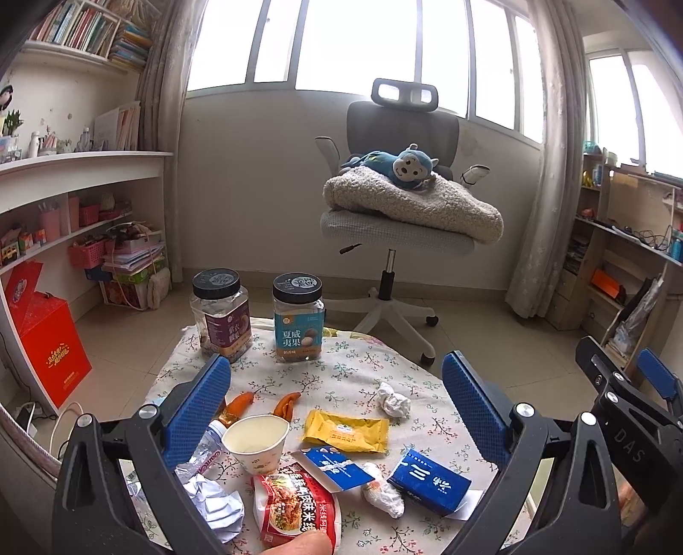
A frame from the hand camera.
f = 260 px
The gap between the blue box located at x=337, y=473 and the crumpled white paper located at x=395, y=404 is 12.7 centimeters.
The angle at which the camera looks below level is 22 deg.
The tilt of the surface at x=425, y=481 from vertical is 88 deg.
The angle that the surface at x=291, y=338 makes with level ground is 88 deg.
